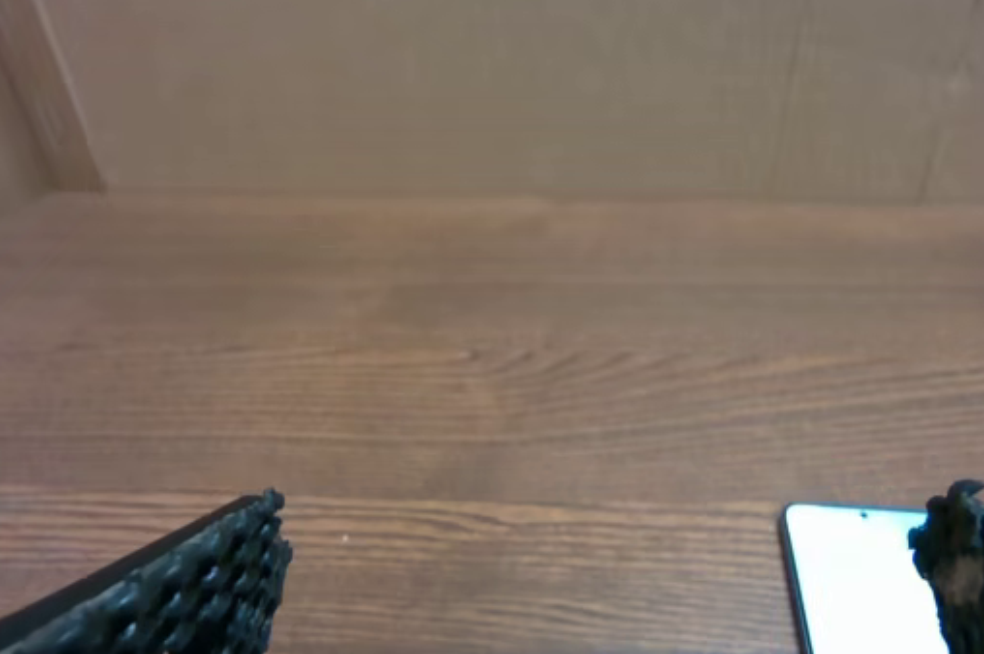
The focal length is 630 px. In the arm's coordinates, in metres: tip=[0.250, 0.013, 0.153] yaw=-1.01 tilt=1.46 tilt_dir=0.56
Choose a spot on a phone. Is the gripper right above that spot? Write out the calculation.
Phone: at (864, 600)
Where the gripper would land: below the picture
Gap right in the picture ≈ 0.118 m
Gap up in the picture ≈ 0.090 m
Picture right, in the arm's axes = (cos(yaw), sin(yaw)) = (cos(-1.01), sin(-1.01)) = (0.532, -0.847)
Picture up, in the arm's axes = (-sin(yaw), cos(yaw)) = (0.847, 0.532)
Move = gap right · picture right + gap up · picture up = 0.118 · (0.532, -0.847) + 0.090 · (0.847, 0.532) = (0.139, -0.052) m
Target = tip + move = (0.250, 0.013) + (0.139, -0.052) = (0.389, -0.039) m
Distance to move = √(0.139² + (-0.052)²) = 0.148 m
Lined up (within 0.02 m)? 0.148 ≥ 0.02, so no
